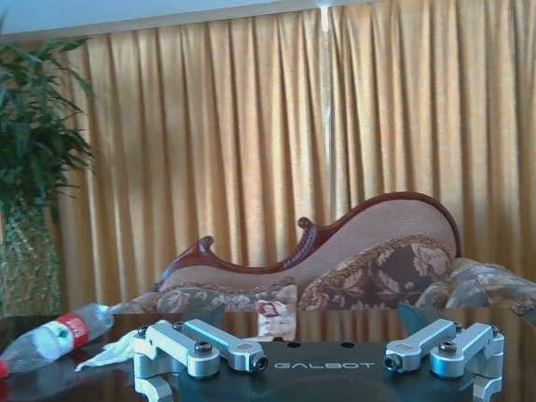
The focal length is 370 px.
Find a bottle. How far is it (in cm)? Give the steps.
Location: (35, 349)
Endpoints: (45, 323), (60, 355)
Size in the image = sqrt((60 - 45)^2 + (355 - 323)^2) = 35 px
Actual size: about 6.0 cm
Distance = focal length * actual size / size in the image = 370 * 6.0 / 35 = 63.4 cm
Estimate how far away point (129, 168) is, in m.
2.634
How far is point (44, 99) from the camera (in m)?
2.056
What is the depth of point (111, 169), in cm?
264.6
